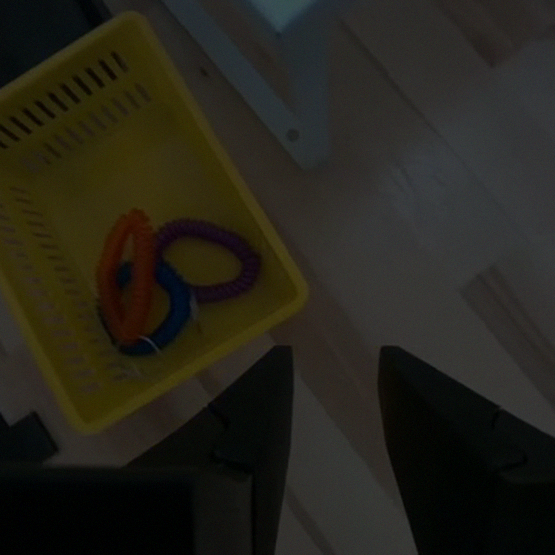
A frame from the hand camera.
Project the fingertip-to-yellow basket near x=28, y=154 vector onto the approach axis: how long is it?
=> 169 millimetres.
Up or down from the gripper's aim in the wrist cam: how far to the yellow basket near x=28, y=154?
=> 26 millimetres up.
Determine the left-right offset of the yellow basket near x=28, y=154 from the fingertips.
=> 146 millimetres to the left.
